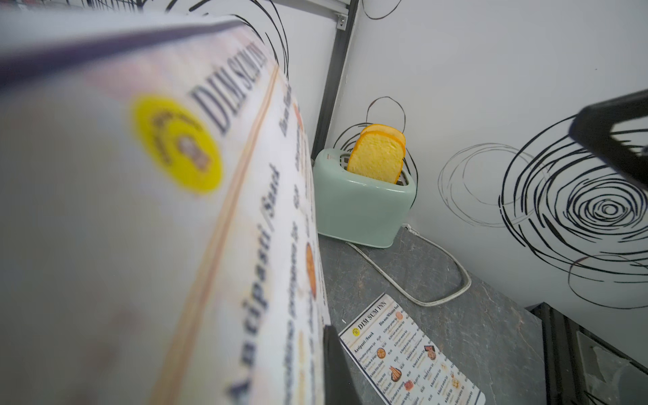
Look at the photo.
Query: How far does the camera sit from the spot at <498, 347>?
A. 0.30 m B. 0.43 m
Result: B.
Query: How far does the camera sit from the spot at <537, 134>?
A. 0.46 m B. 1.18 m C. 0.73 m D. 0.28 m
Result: A.
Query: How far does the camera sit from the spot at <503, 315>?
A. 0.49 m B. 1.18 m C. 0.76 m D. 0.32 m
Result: A.
